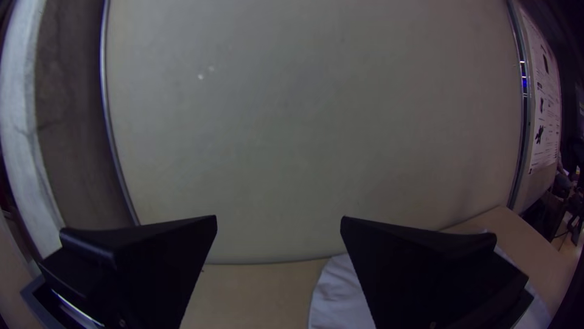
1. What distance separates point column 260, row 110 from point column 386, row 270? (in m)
0.412 m
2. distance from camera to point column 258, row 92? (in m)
0.424 m
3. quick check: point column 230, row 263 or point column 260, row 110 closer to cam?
point column 260, row 110
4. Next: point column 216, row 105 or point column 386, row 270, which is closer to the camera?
point column 386, row 270
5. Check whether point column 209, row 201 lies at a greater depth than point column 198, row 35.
yes
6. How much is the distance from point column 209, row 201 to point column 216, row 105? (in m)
0.230 m
